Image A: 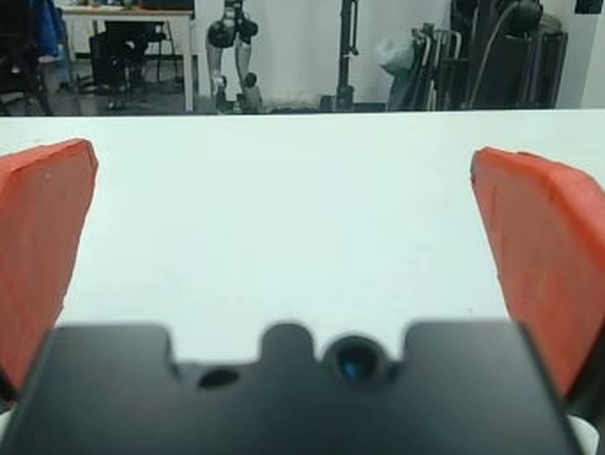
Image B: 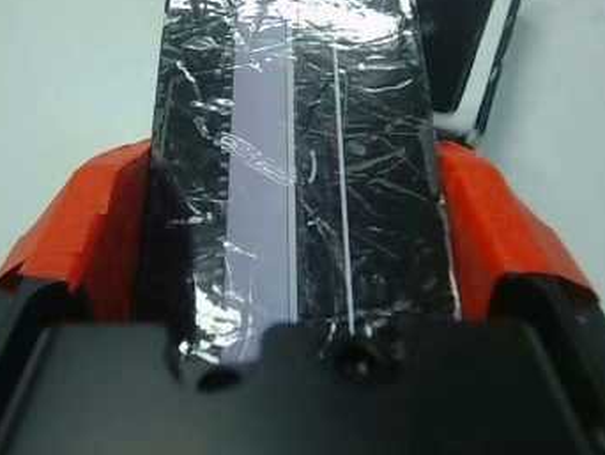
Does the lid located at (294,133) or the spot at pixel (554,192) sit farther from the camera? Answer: The spot at pixel (554,192).
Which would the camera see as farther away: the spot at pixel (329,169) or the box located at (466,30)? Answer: The box located at (466,30).
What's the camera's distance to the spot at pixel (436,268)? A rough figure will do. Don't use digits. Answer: Four inches.
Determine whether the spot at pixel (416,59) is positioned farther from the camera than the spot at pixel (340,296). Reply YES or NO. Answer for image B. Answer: YES.
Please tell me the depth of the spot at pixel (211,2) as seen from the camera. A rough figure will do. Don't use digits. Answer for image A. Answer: One hundred seventeen inches.
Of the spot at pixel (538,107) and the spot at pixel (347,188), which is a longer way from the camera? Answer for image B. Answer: The spot at pixel (538,107).
